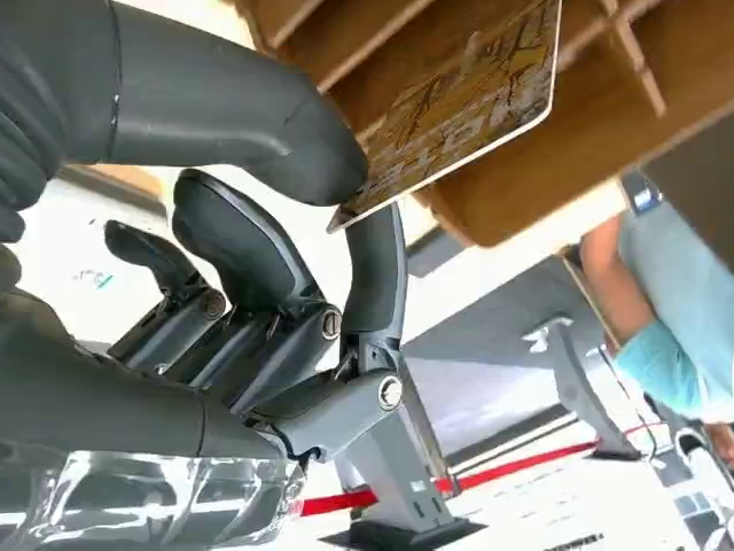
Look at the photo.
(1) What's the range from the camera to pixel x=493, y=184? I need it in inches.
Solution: 9.6 in.
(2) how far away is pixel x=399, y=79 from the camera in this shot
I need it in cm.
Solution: 19.6 cm.
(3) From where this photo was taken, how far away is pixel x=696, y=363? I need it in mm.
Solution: 750 mm.
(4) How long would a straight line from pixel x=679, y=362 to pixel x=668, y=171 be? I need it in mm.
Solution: 606 mm.
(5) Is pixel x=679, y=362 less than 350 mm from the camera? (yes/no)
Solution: No.
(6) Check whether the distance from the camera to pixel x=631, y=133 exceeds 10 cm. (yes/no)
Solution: Yes.
